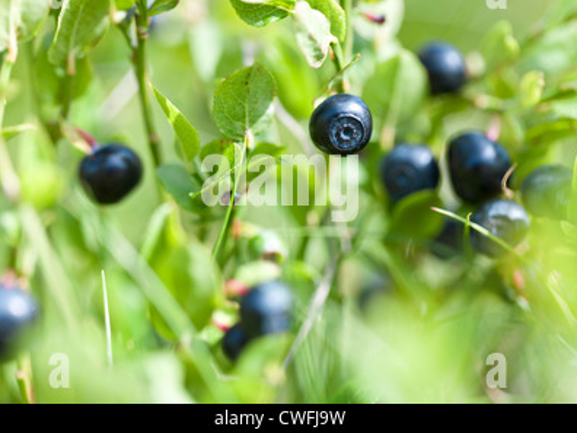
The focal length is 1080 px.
Give me the depth of the green leaf at <188, 283>. In millimeters, please. Digits only. -> 135
How far is point <573, 40> to the green foliage at <80, 21>, in millimeters? Digits only. -> 73
what depth is the green foliage at <80, 21> at
In millimeters, please. Digits only. -> 129
